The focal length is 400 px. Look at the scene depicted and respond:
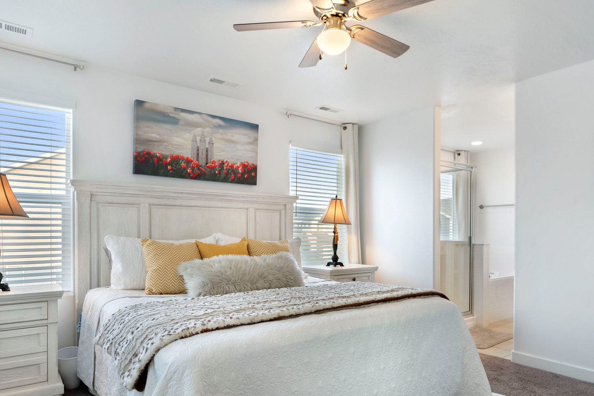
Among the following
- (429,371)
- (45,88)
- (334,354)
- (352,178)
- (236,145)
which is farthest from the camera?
(352,178)

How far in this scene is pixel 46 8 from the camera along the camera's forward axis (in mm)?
2529

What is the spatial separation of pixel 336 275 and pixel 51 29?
120 inches

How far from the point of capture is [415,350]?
213cm

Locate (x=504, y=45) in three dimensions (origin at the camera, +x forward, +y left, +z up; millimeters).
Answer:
(2867, -1475, 1066)

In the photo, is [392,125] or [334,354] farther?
[392,125]

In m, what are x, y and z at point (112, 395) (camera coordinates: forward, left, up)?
(1.97, 0.93, -1.01)

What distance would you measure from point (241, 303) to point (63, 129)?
224 cm

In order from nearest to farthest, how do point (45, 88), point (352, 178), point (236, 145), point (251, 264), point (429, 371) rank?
point (429, 371)
point (251, 264)
point (45, 88)
point (236, 145)
point (352, 178)

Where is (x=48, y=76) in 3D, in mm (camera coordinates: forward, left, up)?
(3192, 1896, 913)

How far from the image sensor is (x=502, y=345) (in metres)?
3.86

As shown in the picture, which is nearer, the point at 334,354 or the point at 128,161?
the point at 334,354

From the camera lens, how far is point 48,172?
316cm

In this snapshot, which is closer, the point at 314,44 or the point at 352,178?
the point at 314,44

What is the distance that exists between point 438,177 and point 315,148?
1.45 m

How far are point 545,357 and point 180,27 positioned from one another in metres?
3.76

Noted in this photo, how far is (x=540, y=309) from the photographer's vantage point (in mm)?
3223

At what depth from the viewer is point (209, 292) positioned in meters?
2.45

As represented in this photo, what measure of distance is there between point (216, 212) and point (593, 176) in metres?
3.15

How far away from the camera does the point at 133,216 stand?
3.36m

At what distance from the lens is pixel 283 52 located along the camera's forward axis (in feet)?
9.97

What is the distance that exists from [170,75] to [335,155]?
2.20m

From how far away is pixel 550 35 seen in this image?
2705mm
